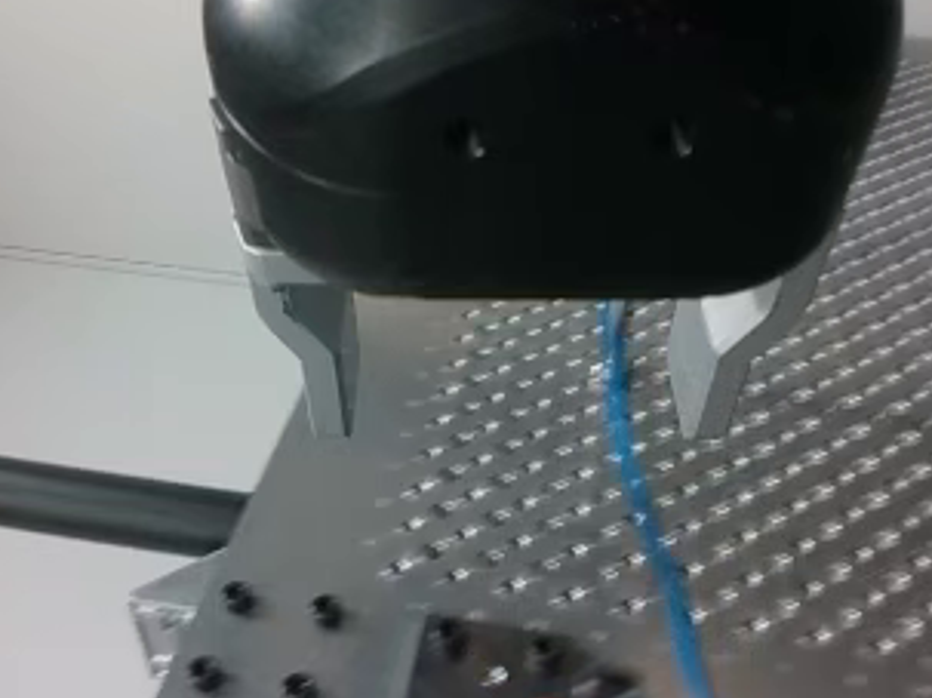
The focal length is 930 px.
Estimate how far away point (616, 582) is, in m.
0.334
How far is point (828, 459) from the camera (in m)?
0.386
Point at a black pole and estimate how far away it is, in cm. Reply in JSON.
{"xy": [103, 508], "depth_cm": 39.3}
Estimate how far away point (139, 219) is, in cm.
161.5
